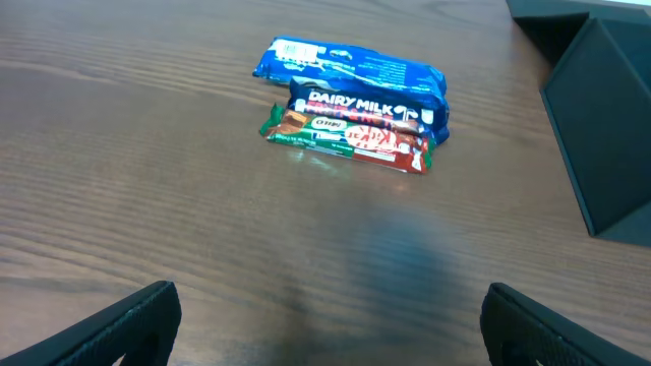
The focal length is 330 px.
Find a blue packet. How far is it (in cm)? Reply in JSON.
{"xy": [347, 67], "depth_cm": 28.9}
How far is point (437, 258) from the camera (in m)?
0.225
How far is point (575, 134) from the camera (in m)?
0.281
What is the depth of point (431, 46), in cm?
38.9
